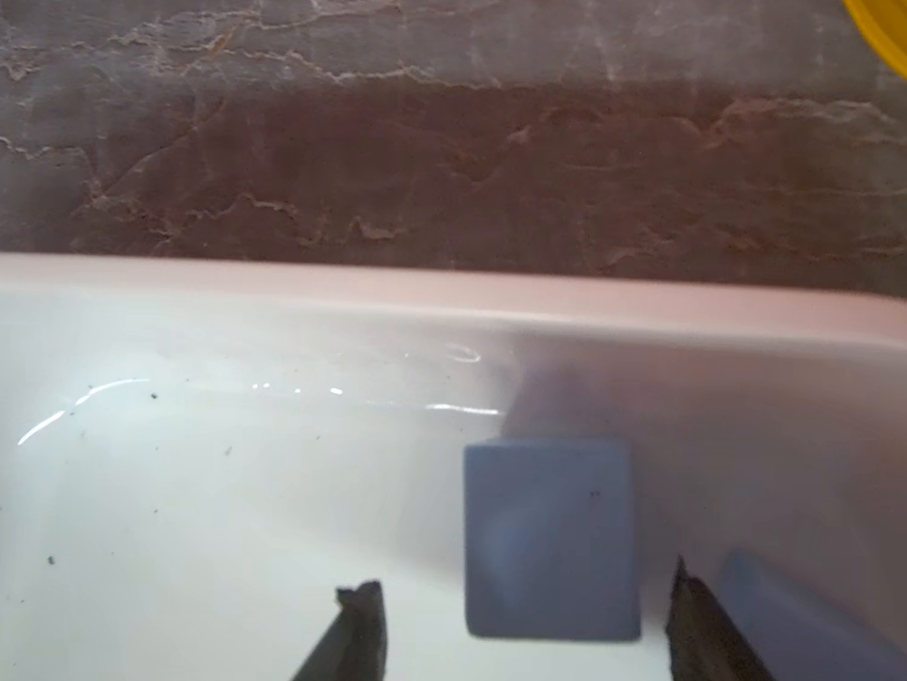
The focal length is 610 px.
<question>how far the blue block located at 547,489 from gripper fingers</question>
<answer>20 millimetres</answer>
